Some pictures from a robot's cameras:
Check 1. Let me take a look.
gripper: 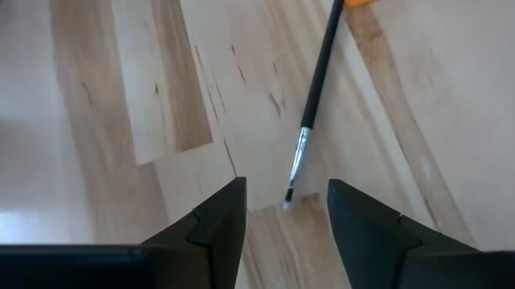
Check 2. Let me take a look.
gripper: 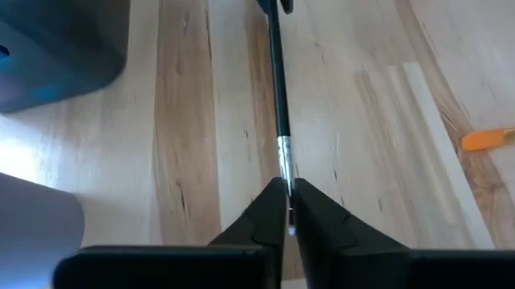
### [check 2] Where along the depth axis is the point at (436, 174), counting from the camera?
~0.138 m

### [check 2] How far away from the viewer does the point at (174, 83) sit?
~0.198 m

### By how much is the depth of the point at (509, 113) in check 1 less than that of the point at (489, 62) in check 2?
0.032 m

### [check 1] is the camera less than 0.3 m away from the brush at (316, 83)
Yes

